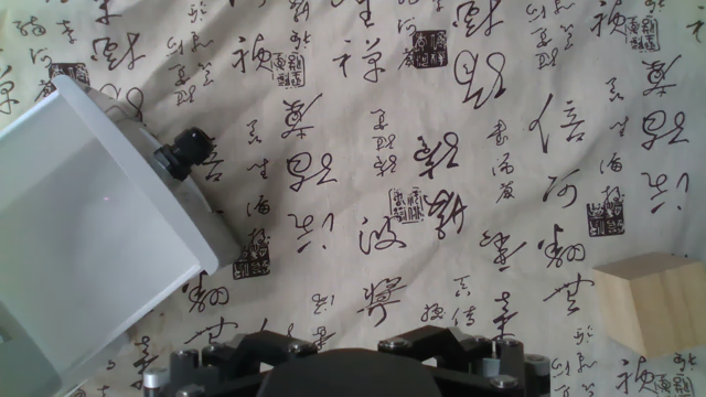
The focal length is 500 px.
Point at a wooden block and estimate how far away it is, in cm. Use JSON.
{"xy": [651, 286], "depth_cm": 37.2}
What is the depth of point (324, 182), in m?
0.424
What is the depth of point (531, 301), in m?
0.427
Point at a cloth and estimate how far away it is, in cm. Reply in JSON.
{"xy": [457, 159], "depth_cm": 42.7}
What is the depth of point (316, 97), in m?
0.424
